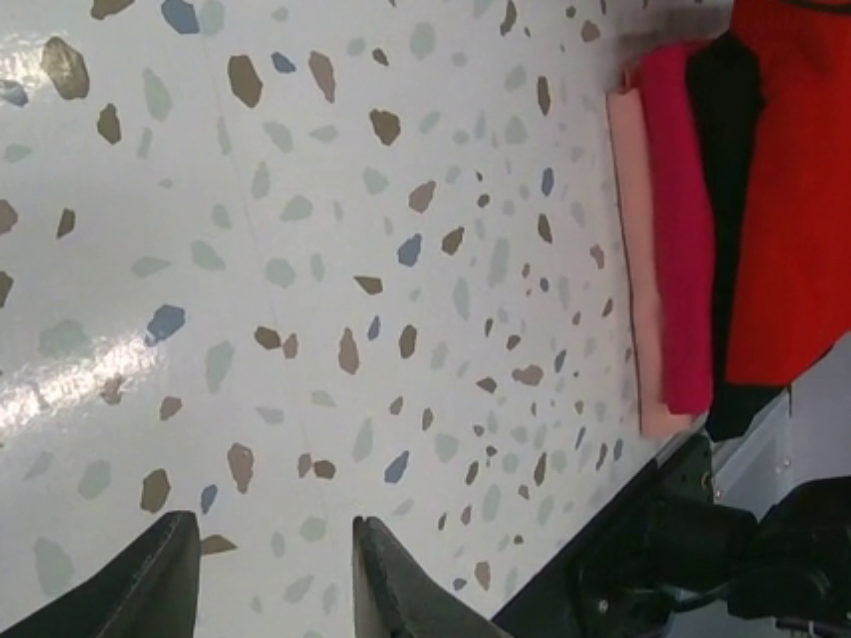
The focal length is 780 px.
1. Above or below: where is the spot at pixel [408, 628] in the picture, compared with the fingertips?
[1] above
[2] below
2
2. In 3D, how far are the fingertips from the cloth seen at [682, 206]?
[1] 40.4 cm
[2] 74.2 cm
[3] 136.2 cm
1
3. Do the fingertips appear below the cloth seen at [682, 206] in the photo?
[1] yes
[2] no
1
